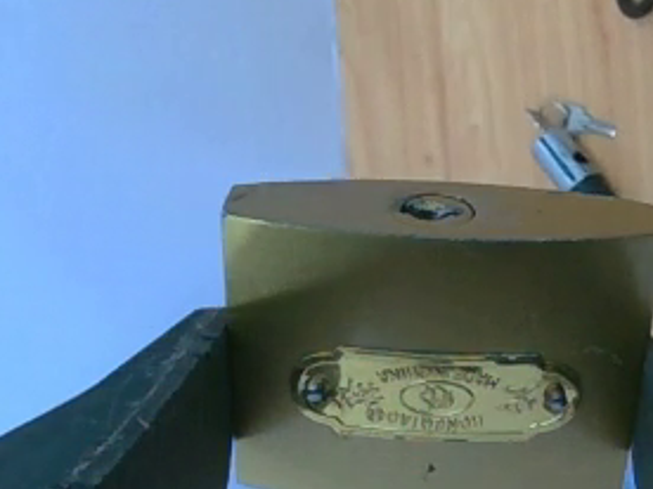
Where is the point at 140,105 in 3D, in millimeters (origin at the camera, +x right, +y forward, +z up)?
(-123, 705, 94)

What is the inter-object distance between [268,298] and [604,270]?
4.3 centimetres

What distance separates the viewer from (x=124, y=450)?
9.7 centimetres

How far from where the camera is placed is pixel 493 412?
0.436ft

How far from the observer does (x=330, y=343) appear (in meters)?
0.13

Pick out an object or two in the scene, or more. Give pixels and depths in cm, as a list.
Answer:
- brass padlock (441, 317): 12.9 cm

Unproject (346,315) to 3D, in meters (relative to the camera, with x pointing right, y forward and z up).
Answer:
(0.003, 0.132, -0.009)

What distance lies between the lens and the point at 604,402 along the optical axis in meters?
0.13

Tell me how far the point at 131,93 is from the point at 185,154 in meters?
0.06

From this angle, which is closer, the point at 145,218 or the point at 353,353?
the point at 353,353

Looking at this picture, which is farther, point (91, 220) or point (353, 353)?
point (91, 220)

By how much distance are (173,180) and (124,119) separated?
0.05 metres

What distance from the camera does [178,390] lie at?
0.12 metres

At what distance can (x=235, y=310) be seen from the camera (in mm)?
137

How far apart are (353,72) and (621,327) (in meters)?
0.67

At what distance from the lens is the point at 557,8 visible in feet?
1.98

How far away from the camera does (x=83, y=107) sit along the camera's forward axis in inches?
26.93
